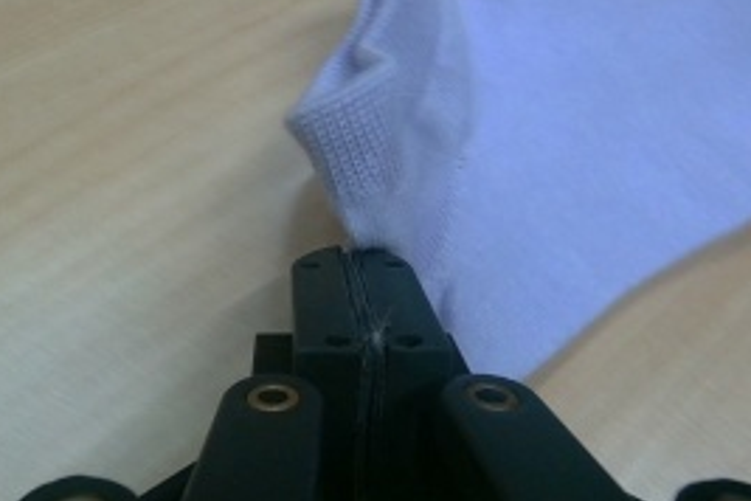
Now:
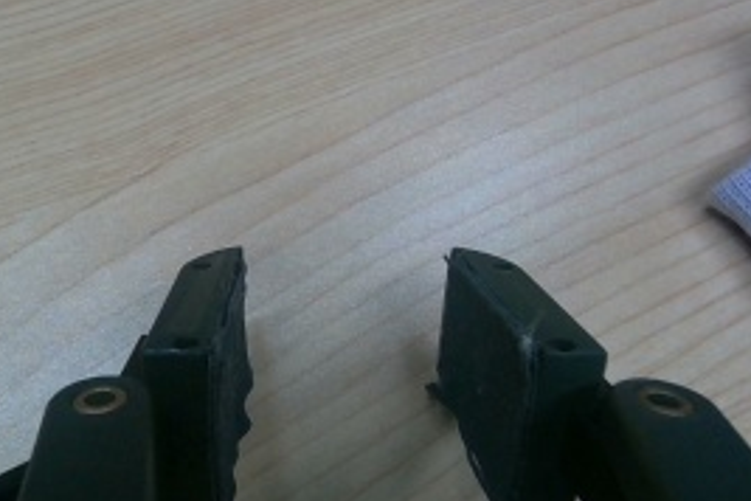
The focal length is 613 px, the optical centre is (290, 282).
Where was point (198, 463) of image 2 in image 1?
on the gripper
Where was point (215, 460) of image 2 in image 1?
on the gripper
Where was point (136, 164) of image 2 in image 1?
out of view
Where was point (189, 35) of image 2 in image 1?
out of view
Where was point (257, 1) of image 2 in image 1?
out of view
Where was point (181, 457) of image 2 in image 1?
on the gripper
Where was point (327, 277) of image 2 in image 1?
out of view
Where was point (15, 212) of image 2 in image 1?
out of view
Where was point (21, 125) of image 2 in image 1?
out of view
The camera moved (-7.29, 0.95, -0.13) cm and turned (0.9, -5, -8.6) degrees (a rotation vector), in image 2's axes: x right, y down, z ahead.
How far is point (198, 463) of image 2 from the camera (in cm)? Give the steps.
Same point in image 1: it moves with the camera, so can't triangulate
Depth: about 7.3 cm
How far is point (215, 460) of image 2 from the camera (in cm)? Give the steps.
Same point in image 1: it moves with the camera, so can't triangulate
Depth: about 7.4 cm
